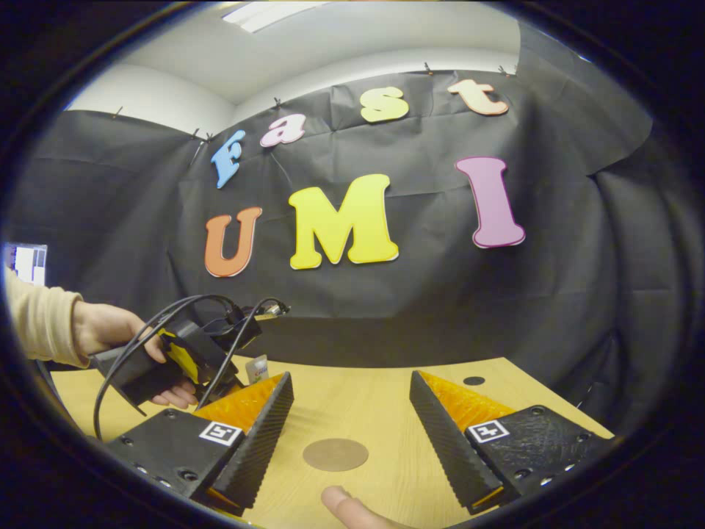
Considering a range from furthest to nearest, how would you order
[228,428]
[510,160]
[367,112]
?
[367,112] > [510,160] > [228,428]

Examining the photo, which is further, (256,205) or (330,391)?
(256,205)

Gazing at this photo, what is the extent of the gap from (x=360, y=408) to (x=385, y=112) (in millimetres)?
1053

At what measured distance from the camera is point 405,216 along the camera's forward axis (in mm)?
631

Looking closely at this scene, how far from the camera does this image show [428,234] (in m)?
0.601

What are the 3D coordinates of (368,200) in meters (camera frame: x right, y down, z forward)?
(0.047, -0.213, 0.672)

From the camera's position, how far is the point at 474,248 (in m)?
0.550

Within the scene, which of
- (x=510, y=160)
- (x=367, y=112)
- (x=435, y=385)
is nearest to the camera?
(x=435, y=385)

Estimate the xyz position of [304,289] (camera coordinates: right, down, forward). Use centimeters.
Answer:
(-14.7, 8.7, 70.3)

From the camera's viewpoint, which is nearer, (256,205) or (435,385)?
(435,385)

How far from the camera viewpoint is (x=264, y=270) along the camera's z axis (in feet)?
2.508

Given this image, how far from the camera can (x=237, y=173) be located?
917mm

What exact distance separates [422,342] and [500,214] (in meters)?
0.450

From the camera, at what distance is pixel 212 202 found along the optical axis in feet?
3.078

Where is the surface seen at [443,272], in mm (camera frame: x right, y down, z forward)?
(238, 22, 579)

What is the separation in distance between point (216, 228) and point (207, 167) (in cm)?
52.3

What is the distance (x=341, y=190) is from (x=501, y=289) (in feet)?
1.902

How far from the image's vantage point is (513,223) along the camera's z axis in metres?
0.504

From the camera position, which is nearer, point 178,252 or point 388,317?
point 388,317

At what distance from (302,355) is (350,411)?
0.983 feet

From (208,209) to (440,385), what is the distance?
3.829ft

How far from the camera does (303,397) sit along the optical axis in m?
0.514

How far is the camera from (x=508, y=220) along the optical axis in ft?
1.666
